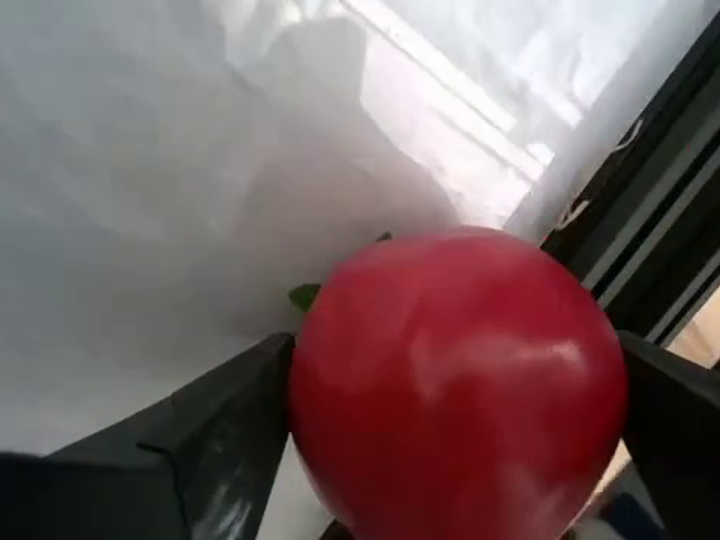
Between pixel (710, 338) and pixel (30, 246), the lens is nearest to pixel (30, 246).
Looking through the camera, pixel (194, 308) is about 4 inches away.
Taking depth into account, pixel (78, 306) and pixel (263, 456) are 2 inches apart.
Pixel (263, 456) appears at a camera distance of 4 inches.
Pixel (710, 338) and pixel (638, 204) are 5 inches apart.
